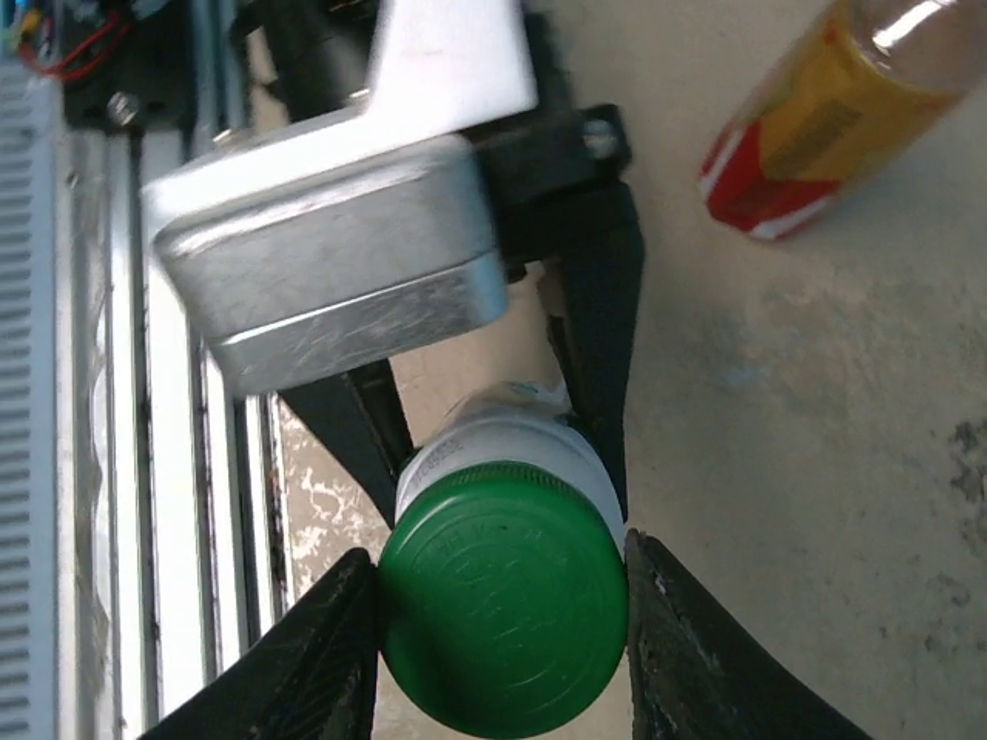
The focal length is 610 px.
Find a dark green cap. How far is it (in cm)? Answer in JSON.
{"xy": [501, 598], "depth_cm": 8.5}
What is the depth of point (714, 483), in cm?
33.1
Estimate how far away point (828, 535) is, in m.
0.33
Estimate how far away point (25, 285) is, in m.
0.33
